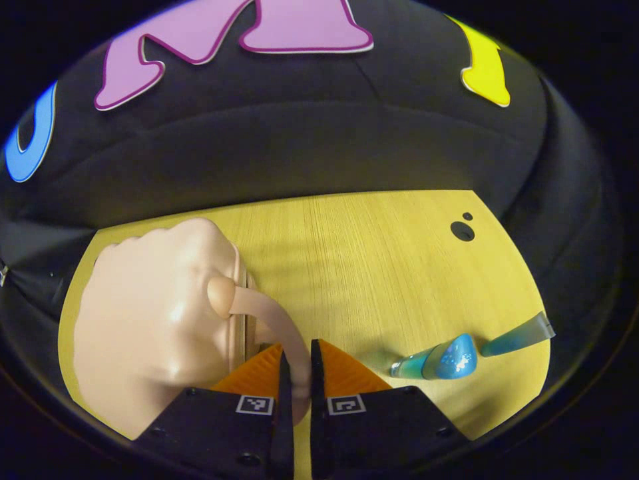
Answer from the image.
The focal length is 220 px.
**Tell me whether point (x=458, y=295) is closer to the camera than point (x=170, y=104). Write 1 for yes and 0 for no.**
0

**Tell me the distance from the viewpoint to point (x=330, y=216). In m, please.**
0.405 metres

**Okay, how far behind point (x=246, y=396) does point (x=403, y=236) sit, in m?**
0.307 metres

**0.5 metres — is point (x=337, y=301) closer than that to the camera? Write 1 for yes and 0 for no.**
1

